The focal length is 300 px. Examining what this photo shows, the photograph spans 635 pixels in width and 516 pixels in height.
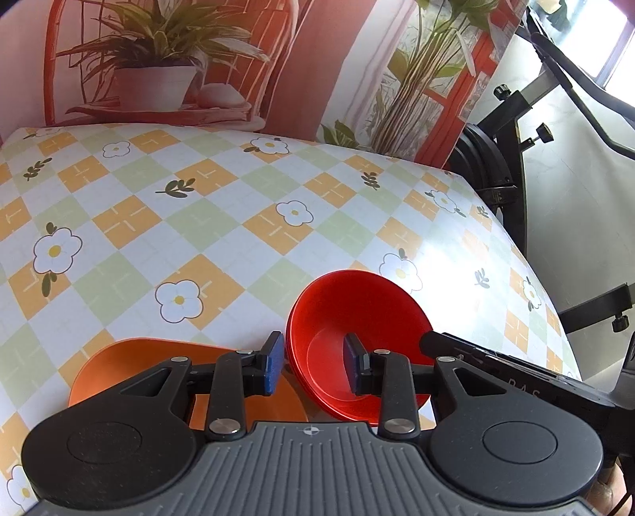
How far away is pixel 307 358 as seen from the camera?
0.21 meters

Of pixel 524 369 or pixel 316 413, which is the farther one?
pixel 316 413

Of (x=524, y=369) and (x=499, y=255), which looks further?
(x=499, y=255)

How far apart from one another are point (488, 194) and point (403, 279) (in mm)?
579

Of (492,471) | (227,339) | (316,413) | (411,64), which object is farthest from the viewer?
(411,64)

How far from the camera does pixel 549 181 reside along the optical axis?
29.67 inches

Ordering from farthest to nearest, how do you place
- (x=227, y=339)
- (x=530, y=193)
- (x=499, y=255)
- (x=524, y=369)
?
(x=530, y=193)
(x=499, y=255)
(x=227, y=339)
(x=524, y=369)

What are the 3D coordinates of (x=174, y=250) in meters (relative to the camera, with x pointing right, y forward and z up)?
(-0.127, 0.254, 0.016)

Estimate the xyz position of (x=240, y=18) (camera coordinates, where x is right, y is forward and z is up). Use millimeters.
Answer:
(-110, 328, 388)

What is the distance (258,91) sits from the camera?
46.8 cm

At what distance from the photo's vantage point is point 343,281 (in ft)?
0.72

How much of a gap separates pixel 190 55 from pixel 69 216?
321 millimetres

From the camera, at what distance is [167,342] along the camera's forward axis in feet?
0.53

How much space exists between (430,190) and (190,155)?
397 millimetres

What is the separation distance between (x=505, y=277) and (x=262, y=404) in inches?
16.85

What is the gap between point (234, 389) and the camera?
2.99 inches

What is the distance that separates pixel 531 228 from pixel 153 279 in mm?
1130

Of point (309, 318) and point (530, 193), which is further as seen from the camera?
point (530, 193)

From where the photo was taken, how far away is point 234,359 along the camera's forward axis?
3.84 inches

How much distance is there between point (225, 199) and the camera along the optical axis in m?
0.31

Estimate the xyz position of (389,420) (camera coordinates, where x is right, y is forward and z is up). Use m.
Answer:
(0.019, 0.062, -0.036)

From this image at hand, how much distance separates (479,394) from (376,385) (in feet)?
0.14

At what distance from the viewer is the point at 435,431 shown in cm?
5.5
